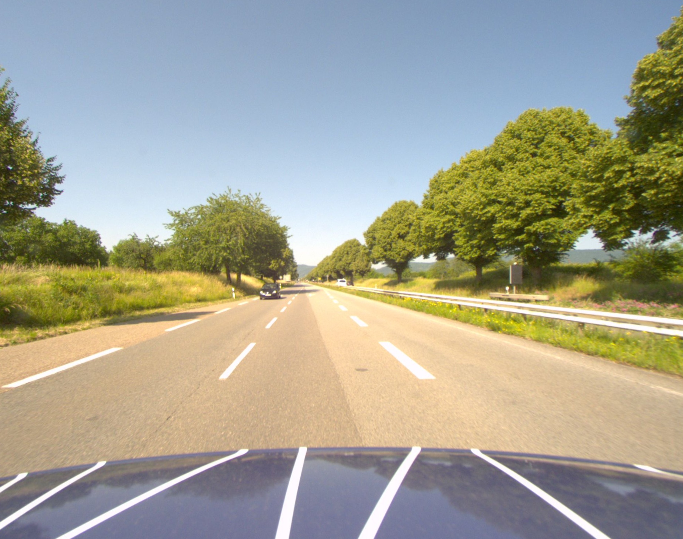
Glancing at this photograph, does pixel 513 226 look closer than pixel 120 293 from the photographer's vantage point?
No

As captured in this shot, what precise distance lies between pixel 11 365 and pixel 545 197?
3133cm

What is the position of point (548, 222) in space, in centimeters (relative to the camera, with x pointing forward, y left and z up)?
(2701, -1504, 345)

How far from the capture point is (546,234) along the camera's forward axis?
29.4 meters

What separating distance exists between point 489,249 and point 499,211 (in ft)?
17.9

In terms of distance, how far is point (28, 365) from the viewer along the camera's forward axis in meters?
6.42

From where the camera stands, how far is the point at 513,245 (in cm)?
3180

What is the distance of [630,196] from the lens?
19667 millimetres

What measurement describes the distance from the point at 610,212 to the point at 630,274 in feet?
55.8

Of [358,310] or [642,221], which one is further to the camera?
[642,221]

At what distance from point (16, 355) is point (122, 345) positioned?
2291mm

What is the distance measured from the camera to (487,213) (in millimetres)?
30863

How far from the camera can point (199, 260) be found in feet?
109

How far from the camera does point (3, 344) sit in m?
8.29

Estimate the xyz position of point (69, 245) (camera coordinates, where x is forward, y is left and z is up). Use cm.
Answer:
(5451, 4865, 437)

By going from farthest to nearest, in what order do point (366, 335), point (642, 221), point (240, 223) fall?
1. point (240, 223)
2. point (642, 221)
3. point (366, 335)

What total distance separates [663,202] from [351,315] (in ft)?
48.8

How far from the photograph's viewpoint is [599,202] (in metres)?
20.2

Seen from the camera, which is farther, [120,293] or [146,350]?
[120,293]

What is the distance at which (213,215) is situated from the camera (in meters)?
36.3

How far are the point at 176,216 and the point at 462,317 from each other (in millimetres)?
31807

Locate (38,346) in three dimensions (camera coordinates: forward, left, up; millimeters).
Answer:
(8530, 8662, -2185)

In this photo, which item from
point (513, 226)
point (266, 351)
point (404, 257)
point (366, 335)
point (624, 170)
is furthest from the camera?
point (404, 257)
